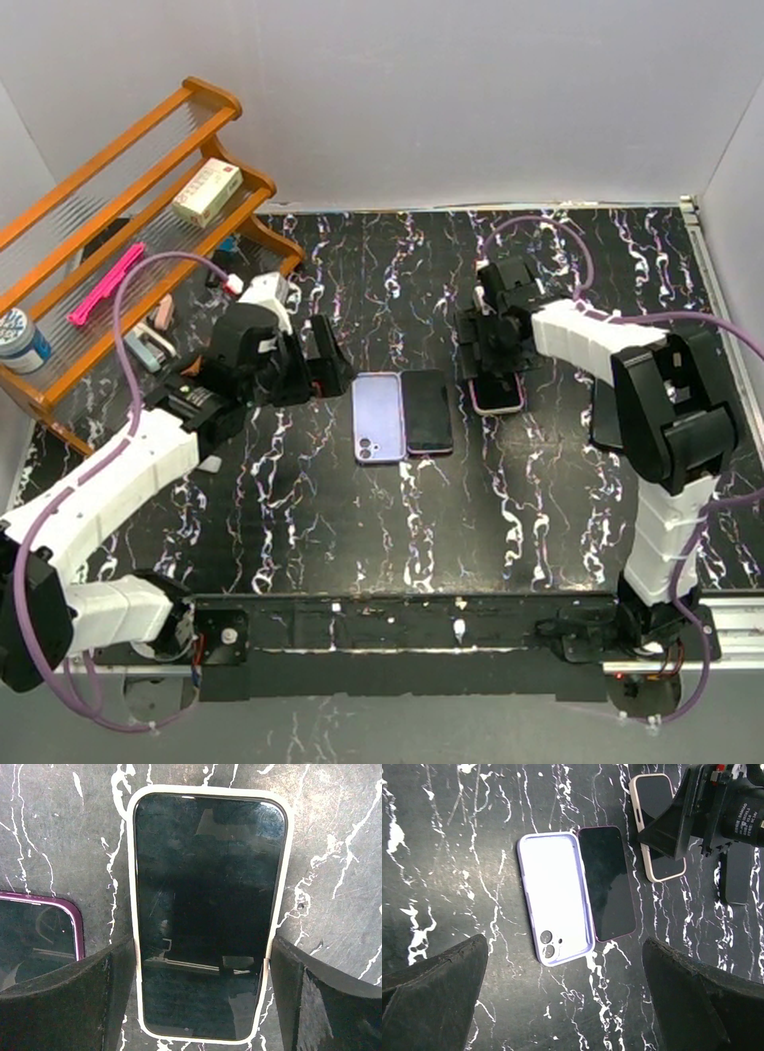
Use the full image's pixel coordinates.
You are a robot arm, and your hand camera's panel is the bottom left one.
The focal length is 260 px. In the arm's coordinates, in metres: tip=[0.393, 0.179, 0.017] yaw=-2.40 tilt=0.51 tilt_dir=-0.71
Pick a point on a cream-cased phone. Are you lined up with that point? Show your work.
Cream-cased phone: pixel (211, 913)
Spot straight below the gripper: (203, 940)
Gap right in the image ≈ 0.006 m
Gap up in the image ≈ 0.019 m
Image right, in the arm's axes = (cos(yaw), sin(yaw)) = (cos(-2.40), sin(-2.40)) = (-0.737, -0.675)
Image up, in the arm's axes = (-sin(yaw), cos(yaw)) = (0.675, -0.737)
Move = gap right × image right + gap up × image up = 0.006 × (-0.737, -0.675) + 0.019 × (0.675, -0.737) = (0.008, -0.018) m
Goal = tip + move = (0.393, 0.179) + (0.008, -0.018) = (0.401, 0.161) m
Distance to move = √(0.008² + (-0.018)²) = 0.01970 m
Lined up (within 0.02 m)? 0.01970 < 0.02, so yes
